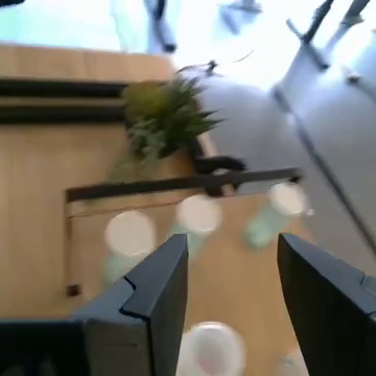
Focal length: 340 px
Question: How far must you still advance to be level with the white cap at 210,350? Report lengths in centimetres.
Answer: 3.8

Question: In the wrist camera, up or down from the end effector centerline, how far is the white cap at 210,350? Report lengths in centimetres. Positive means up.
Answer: -8.4

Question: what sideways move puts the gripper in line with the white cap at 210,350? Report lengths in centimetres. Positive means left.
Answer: 0.8

